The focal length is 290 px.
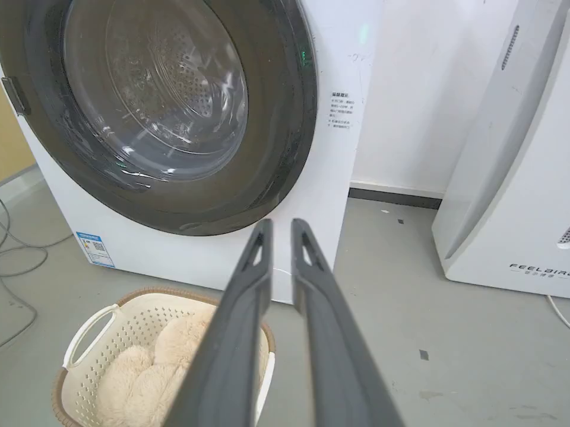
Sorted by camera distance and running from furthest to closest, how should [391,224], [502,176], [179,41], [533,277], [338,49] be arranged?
[391,224] → [533,277] → [502,176] → [179,41] → [338,49]

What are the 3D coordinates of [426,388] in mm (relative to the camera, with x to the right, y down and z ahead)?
(269, 335, 560)

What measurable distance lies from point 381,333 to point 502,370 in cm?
24.0

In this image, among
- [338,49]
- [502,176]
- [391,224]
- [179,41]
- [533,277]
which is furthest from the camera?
[391,224]

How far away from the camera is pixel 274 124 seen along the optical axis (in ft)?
1.26

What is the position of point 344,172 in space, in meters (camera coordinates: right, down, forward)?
(0.087, -0.062, 0.435)

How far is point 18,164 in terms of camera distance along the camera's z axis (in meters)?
1.01

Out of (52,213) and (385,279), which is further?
(52,213)

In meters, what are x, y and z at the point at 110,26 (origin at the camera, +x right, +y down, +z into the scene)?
(-0.258, -0.277, 0.415)

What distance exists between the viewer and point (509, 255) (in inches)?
25.89

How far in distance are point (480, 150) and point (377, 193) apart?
1.296 feet

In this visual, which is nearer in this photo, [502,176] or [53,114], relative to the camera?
[53,114]

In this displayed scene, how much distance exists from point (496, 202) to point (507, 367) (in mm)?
338

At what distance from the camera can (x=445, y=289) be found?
0.75 metres

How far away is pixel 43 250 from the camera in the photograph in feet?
2.69

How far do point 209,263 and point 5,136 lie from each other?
0.94 meters

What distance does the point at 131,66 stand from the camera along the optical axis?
0.45 metres

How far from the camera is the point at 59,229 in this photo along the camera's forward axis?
2.939ft

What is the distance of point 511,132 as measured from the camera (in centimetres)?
53.9

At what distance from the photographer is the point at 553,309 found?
69.8 centimetres

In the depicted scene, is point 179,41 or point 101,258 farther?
point 101,258

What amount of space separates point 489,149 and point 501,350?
42.6cm

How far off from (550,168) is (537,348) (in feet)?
1.29
